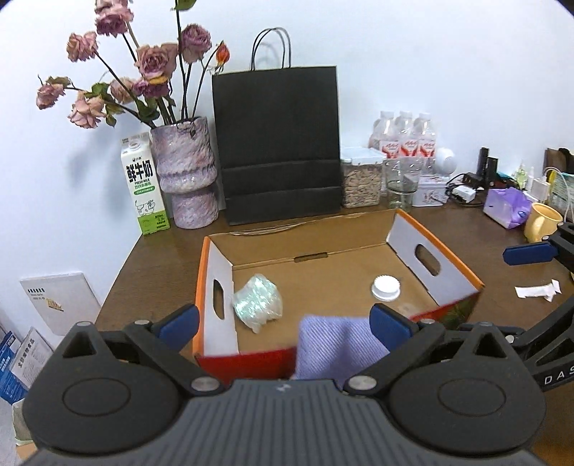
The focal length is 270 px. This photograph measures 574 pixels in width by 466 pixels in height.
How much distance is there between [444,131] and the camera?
2.139 feet

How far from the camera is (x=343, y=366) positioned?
0.186m

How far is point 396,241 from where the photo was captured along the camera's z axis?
44.9 centimetres

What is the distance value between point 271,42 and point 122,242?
68.8 cm

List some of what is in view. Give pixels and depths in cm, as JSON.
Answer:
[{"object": "black paper bag", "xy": [278, 143], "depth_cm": 52.9}, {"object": "vase", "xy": [187, 172], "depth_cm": 51.6}, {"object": "white ridged cap", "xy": [386, 288], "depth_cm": 35.8}, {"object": "milk carton", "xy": [144, 183], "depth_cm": 53.9}, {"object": "cardboard box", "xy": [436, 247], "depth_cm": 34.8}]

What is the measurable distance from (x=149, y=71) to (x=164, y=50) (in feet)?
0.144

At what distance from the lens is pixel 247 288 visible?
333 mm

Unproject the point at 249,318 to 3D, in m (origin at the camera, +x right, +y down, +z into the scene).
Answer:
(-0.040, 0.091, 0.301)

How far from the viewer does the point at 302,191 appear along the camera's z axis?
1.903 feet

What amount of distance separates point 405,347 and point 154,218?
2.036 ft

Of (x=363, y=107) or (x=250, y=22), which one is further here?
(x=363, y=107)

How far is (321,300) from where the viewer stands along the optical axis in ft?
1.219

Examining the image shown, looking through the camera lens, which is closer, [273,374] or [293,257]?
[273,374]

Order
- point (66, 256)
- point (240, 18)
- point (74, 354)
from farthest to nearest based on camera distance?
1. point (66, 256)
2. point (240, 18)
3. point (74, 354)

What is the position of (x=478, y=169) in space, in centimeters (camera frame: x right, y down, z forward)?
(66.5, -24.2, 72.3)

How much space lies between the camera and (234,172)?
1.783 feet

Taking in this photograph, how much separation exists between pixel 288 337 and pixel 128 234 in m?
0.618

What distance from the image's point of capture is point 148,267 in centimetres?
47.5
